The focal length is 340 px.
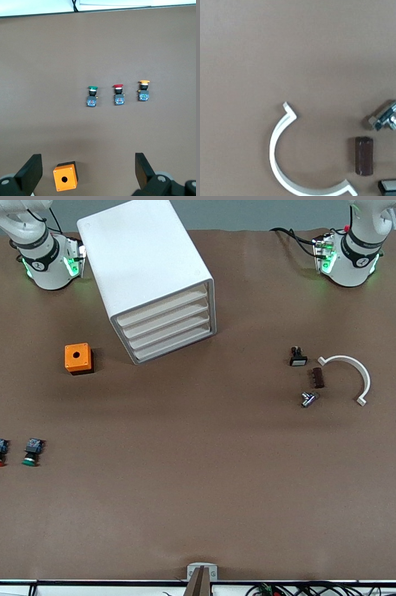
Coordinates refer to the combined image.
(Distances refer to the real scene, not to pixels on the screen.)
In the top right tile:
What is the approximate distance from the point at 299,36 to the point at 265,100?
0.388ft

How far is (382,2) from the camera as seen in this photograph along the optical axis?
21.50 inches

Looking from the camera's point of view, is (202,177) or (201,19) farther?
(202,177)

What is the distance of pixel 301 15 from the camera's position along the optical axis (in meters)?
0.539

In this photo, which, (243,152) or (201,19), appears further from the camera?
(243,152)

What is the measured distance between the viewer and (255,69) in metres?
0.550

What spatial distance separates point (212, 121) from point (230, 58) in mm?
112

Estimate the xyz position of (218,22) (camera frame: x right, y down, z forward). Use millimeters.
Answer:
(-128, -122, 530)

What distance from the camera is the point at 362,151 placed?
22.40 inches

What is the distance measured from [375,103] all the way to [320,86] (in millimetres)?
98

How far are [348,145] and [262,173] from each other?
15.6 cm

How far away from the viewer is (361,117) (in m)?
0.581

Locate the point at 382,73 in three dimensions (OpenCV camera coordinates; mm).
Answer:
(139, -41, 569)

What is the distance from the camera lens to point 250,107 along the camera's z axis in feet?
1.844

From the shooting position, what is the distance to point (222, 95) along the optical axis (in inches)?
21.81

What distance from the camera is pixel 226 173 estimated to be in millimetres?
581

